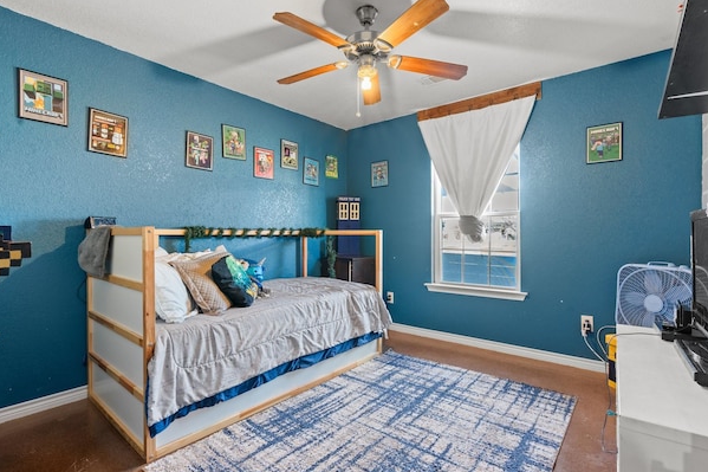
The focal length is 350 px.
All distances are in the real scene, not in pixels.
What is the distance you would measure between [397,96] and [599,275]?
2.32 metres

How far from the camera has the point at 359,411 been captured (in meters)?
2.09

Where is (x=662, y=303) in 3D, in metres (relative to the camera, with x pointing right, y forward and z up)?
(1.98, 2.21, -0.43)

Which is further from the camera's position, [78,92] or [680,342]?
[78,92]

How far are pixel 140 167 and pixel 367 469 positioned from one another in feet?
8.16

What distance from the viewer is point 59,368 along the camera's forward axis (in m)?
2.21

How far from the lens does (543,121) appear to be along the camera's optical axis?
2992 millimetres

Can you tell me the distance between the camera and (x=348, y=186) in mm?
4383

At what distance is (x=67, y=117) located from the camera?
7.34 feet

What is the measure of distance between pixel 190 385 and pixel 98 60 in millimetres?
2231

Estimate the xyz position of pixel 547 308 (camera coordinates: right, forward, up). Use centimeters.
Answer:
(167, 296, -62)

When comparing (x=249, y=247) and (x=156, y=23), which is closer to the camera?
(x=156, y=23)

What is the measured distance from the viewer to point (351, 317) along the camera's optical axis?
2.73 m

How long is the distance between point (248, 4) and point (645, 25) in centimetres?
241

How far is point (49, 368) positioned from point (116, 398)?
24.8 inches

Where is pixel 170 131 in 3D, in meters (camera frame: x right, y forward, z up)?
(-1.44, 2.74, 0.82)

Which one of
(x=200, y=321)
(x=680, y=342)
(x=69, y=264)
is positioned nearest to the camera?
(x=680, y=342)

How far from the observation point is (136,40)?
2357 millimetres

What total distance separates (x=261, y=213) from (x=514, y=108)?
254 centimetres

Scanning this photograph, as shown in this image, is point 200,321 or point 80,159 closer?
point 200,321

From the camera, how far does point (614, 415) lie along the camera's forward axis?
6.41 ft

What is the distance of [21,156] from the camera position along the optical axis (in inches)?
81.8

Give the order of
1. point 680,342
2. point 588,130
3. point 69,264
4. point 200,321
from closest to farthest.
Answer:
point 680,342, point 200,321, point 69,264, point 588,130
